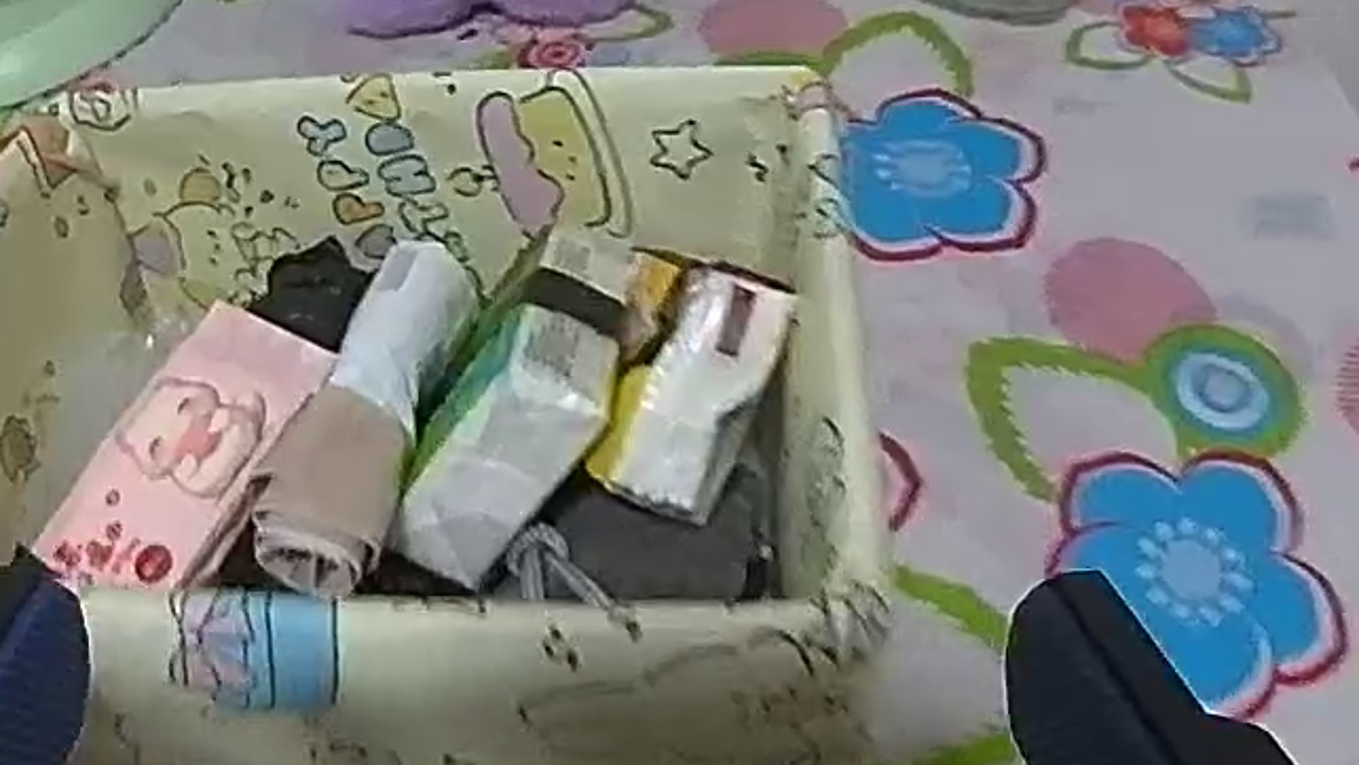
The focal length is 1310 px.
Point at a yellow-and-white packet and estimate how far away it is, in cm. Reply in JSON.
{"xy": [690, 392], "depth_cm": 24.6}
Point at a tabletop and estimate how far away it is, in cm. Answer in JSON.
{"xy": [1292, 100], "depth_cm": 42.6}
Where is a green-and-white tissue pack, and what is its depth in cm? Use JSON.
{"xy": [514, 425], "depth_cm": 24.1}
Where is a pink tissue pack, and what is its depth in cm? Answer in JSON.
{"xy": [163, 478], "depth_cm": 26.4}
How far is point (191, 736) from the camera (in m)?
0.206
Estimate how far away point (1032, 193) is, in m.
0.399
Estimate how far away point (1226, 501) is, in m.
0.297
